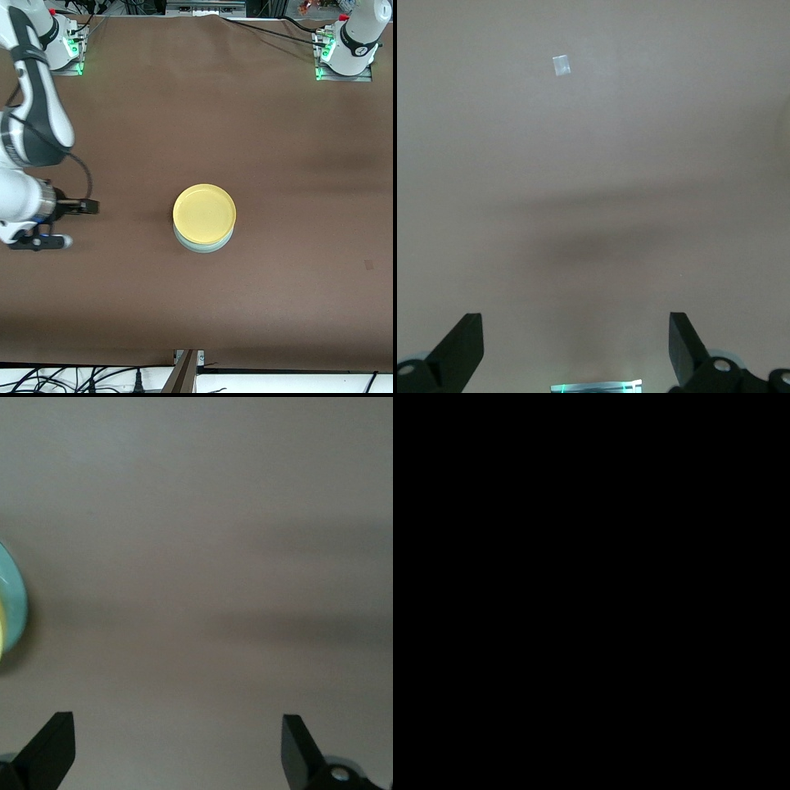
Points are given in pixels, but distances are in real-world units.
* **Euclidean pixel <291, 697>–pixel <121, 519>:** 267 millimeters
* **pixel <229, 701> depth (from camera):** 406 millimeters
* **measured depth of pixel <256, 677>:** 391 millimeters
* **pixel <291, 697> z distance from camera:** 392 millimeters
* **camera-nearest of pixel <30, 617> and pixel <343, 570>:** pixel <343, 570>
